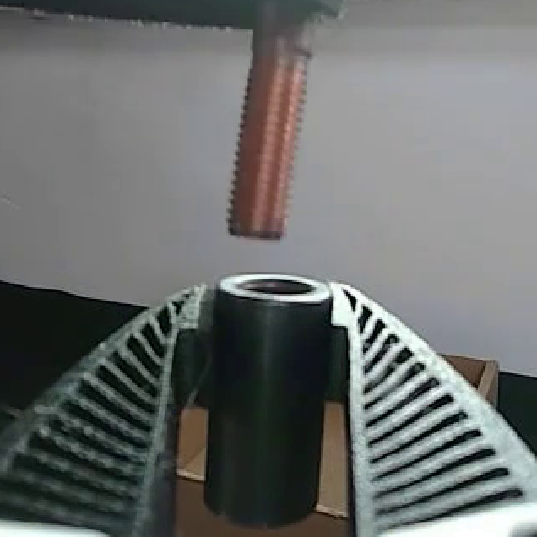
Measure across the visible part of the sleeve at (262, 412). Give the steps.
Real size ≈ 4.0 cm
Edges: (248, 526), (279, 275)
Apparent size = √((279 − 248)² + (526 − 275)²) = 253 px
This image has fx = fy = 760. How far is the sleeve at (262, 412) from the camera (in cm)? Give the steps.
Depth = focal length × real size / apparent size = 760 × 4.0 / 253 = 12.0 cm
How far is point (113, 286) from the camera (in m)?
0.67
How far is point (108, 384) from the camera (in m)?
0.10
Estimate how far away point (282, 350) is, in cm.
12.0
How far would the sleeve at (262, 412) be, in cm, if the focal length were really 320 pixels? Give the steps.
Depth = focal length × real size / apparent size = 320 × 4.0 / 253 = 5.1 cm
